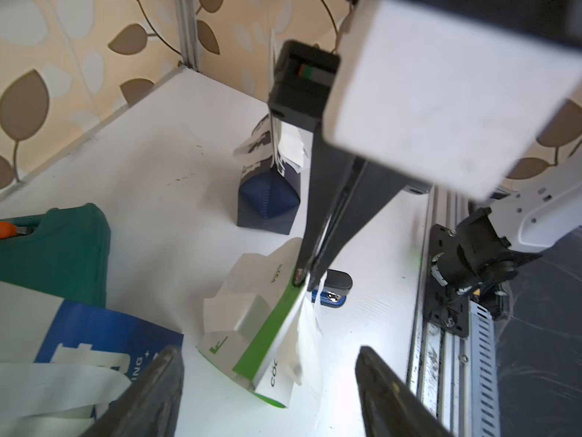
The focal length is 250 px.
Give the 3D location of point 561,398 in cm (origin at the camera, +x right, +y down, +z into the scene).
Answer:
(40.9, 25.7, 41.3)

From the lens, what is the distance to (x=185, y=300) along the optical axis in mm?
364

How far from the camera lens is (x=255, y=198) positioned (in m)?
0.373

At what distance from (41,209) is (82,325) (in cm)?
35.1

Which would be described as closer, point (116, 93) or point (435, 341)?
point (435, 341)

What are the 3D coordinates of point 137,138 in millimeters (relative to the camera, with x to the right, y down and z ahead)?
(-336, -163, 511)

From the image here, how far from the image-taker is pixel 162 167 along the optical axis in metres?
0.485

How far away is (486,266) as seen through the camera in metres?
0.381

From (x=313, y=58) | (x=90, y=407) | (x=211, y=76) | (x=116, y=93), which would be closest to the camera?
(x=313, y=58)

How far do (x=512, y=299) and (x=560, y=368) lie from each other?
0.107 meters

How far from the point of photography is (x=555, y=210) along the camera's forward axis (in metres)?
0.307

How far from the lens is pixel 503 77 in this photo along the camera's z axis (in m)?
0.043

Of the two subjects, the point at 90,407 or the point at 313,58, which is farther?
the point at 90,407

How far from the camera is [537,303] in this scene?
0.498 meters

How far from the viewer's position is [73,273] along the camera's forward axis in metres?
0.296

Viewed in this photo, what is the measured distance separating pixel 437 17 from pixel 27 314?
238 millimetres

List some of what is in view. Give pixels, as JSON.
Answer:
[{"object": "green-and-white bag", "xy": [261, 334]}]

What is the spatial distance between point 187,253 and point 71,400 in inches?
10.01
